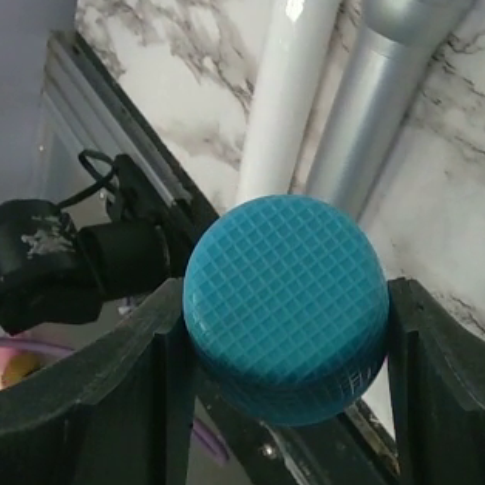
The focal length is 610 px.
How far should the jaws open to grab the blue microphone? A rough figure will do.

Roughly 0.04 m

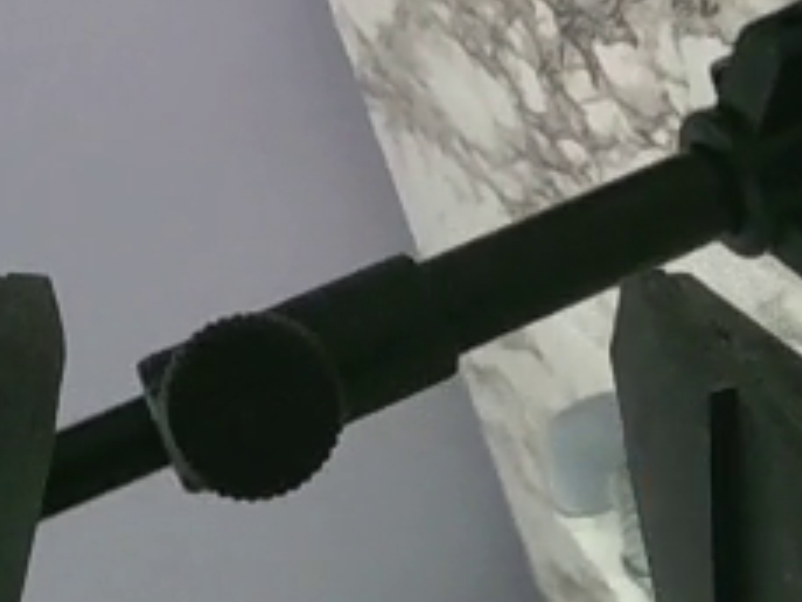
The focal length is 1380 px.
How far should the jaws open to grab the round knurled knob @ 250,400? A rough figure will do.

Roughly 0.02 m

